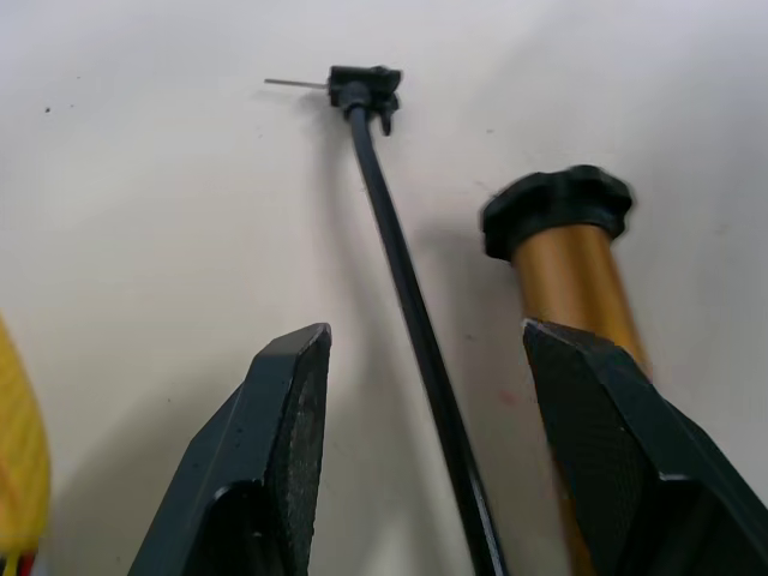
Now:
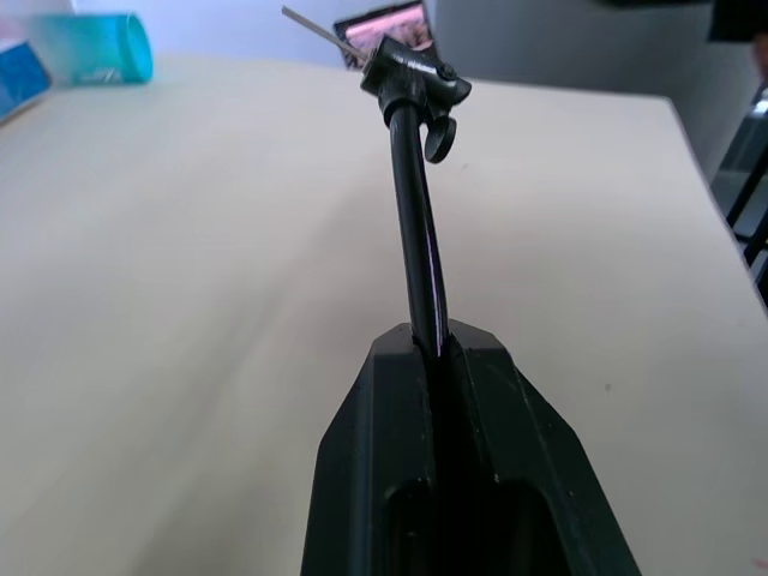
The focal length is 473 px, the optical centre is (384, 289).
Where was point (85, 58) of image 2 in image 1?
out of view
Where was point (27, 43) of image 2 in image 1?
out of view
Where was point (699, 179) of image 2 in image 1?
out of view
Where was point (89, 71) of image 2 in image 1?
out of view
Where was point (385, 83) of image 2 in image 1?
on the gripper
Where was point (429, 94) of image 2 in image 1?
on the gripper
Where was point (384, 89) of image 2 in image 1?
on the gripper
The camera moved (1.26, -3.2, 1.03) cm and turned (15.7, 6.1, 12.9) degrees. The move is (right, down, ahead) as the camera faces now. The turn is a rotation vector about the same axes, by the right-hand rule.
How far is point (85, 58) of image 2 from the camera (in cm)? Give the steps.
In image 1: out of view, so can't triangulate
Estimated depth ~ 44.7 cm
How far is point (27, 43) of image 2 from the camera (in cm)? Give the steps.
In image 1: out of view, so can't triangulate
Estimated depth ~ 39.7 cm
